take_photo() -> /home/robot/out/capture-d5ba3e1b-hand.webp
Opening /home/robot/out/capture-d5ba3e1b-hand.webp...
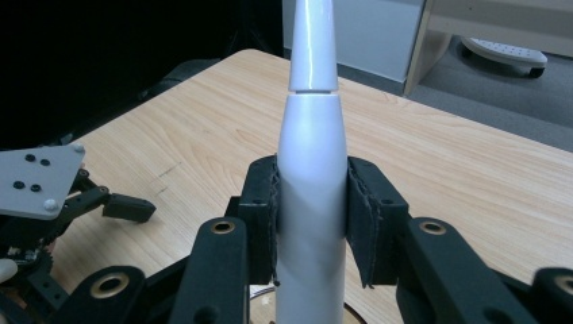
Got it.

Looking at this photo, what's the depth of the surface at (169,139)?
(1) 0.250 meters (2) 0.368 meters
(2) 0.368 meters
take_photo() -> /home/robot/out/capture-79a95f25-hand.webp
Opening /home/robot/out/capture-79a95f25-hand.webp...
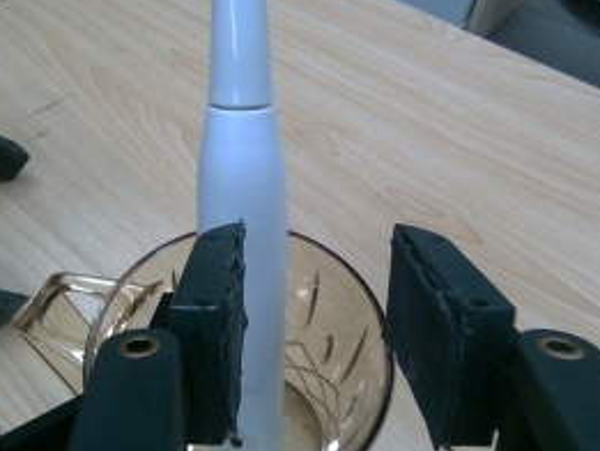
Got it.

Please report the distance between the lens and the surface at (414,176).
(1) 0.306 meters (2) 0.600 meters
(1) 0.306 meters
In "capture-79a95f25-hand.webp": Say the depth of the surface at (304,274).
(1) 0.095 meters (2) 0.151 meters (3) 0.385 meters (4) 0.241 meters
(2) 0.151 meters
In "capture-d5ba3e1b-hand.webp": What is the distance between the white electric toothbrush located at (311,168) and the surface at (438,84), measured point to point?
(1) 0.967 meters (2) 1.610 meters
(2) 1.610 meters
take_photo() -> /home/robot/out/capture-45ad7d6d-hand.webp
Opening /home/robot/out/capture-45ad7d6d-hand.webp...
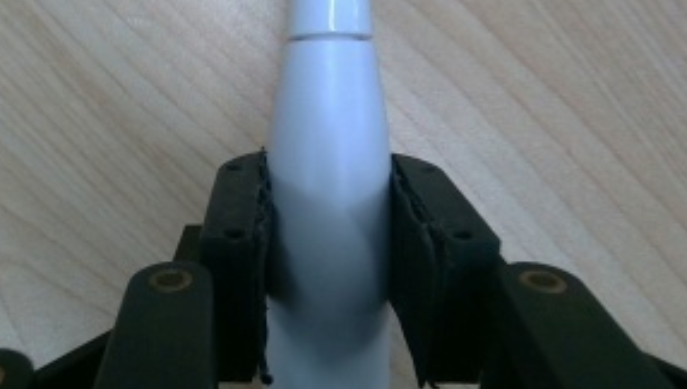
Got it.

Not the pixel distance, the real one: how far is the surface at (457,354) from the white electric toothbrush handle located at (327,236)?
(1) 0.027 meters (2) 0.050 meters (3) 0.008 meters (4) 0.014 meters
(1) 0.027 meters
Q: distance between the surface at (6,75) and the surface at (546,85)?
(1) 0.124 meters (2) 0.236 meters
(1) 0.124 meters
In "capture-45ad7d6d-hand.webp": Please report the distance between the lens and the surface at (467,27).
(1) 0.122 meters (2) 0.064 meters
(1) 0.122 meters
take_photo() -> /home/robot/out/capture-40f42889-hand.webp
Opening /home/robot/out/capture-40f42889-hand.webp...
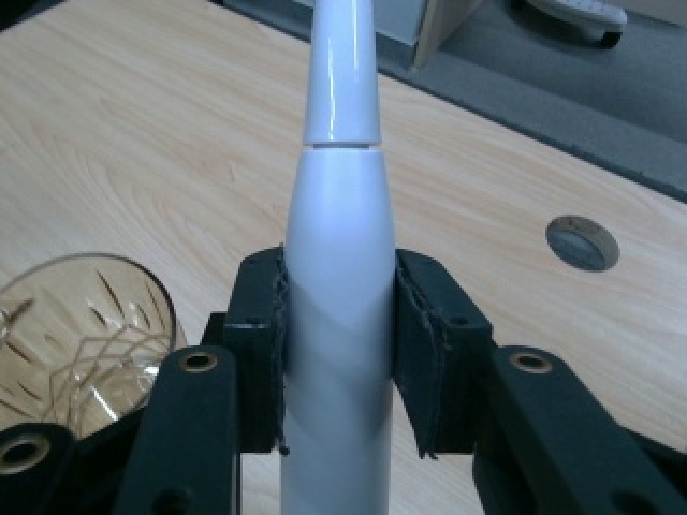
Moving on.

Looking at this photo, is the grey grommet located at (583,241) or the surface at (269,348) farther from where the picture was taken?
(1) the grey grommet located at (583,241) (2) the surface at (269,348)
(1) the grey grommet located at (583,241)
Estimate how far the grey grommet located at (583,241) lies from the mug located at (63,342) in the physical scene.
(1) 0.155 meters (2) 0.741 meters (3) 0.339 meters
(3) 0.339 meters
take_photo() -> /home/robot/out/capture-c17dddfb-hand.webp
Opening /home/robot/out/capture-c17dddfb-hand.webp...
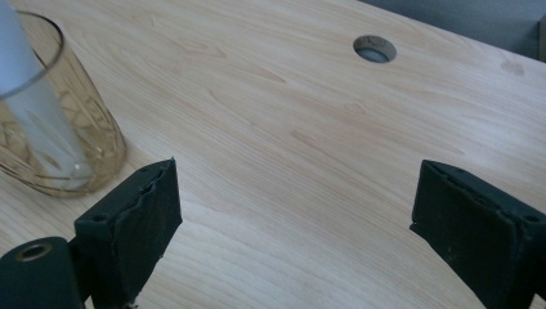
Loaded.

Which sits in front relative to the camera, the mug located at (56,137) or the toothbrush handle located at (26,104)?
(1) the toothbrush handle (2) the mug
(1) the toothbrush handle
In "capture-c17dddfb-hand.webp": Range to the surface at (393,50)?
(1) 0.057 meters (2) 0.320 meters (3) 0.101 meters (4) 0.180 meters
(2) 0.320 meters
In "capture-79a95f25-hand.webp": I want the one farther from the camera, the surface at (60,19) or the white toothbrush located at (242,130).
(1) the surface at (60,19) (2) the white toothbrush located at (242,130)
(1) the surface at (60,19)
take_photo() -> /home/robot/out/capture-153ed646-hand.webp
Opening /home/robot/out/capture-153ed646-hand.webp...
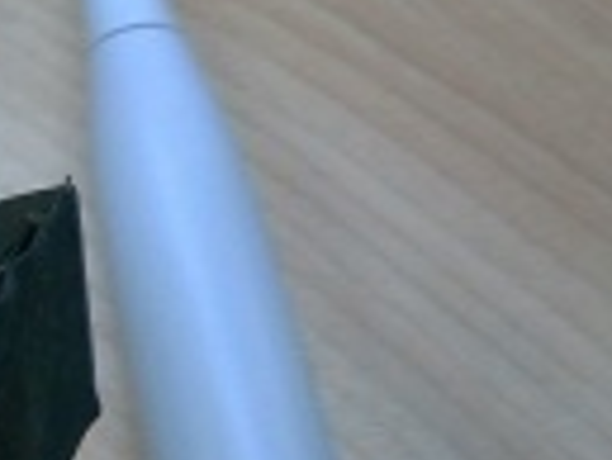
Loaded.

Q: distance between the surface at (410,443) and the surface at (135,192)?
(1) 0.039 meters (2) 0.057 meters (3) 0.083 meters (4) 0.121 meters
(2) 0.057 meters
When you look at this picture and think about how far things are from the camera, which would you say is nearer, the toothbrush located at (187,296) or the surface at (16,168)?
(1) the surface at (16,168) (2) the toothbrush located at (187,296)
(2) the toothbrush located at (187,296)
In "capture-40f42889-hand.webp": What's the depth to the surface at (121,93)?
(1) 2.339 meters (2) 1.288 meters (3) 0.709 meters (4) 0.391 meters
(4) 0.391 meters
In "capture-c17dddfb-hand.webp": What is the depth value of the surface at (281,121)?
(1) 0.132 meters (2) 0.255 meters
(2) 0.255 meters
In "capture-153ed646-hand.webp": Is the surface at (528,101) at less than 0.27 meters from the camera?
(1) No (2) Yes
(2) Yes
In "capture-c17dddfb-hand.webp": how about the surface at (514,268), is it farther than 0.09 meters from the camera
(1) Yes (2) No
(2) No
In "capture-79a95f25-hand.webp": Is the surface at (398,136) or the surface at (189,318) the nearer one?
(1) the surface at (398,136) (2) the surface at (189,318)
(2) the surface at (189,318)
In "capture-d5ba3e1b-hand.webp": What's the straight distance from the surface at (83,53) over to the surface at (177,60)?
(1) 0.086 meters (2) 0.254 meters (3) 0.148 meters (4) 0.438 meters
(4) 0.438 meters
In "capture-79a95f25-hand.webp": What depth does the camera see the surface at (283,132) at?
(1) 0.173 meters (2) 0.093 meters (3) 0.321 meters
(3) 0.321 meters
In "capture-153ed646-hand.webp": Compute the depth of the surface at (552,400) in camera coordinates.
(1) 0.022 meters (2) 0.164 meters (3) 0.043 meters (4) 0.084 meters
(2) 0.164 meters
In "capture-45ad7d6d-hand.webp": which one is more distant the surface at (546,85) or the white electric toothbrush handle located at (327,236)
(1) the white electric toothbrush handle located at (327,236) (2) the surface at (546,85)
(2) the surface at (546,85)
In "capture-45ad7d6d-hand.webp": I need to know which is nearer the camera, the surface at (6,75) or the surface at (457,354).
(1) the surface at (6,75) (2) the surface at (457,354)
(2) the surface at (457,354)
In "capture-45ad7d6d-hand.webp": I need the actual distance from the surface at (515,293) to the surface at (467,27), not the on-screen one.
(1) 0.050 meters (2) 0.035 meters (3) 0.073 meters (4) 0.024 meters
(3) 0.073 meters
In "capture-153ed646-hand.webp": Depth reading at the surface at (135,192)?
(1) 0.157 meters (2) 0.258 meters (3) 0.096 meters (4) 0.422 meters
(1) 0.157 meters
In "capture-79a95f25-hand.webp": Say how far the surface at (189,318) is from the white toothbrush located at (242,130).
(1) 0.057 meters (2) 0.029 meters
(1) 0.057 meters
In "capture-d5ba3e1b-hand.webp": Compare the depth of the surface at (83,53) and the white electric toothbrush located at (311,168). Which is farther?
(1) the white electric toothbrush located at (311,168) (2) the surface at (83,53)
(2) the surface at (83,53)
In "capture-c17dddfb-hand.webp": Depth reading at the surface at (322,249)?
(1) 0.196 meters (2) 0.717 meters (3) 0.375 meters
(1) 0.196 meters
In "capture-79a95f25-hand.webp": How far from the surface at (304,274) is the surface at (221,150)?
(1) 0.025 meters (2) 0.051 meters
(2) 0.051 meters
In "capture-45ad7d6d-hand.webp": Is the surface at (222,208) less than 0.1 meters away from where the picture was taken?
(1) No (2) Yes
(2) Yes
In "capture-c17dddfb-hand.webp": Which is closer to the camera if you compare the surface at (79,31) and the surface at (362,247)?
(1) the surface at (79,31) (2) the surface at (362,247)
(2) the surface at (362,247)
